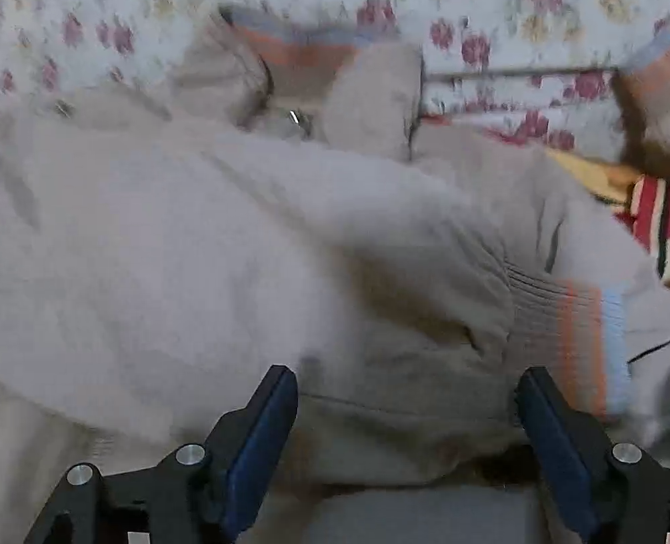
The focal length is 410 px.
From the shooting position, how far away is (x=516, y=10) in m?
0.21

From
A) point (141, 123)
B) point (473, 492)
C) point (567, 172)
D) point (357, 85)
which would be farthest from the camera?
point (141, 123)

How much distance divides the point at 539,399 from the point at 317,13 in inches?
9.84

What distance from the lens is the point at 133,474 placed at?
7.5cm

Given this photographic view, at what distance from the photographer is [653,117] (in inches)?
7.37

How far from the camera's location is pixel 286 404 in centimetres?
10.6

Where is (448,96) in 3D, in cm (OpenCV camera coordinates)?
(7.2, -11.7, 24.5)

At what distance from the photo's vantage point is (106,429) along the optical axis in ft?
0.39

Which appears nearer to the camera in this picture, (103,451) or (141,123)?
(103,451)

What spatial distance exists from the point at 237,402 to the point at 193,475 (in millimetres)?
55

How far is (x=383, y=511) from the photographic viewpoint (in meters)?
0.11

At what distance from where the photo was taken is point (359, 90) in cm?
20.7

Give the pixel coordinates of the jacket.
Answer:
(164,263)

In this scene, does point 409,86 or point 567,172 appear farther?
point 409,86

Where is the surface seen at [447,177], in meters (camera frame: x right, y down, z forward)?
(0.057, -0.049, 0.200)

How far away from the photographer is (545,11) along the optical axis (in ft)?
0.67

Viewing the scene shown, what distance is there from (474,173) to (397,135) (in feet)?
0.15

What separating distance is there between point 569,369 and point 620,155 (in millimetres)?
222
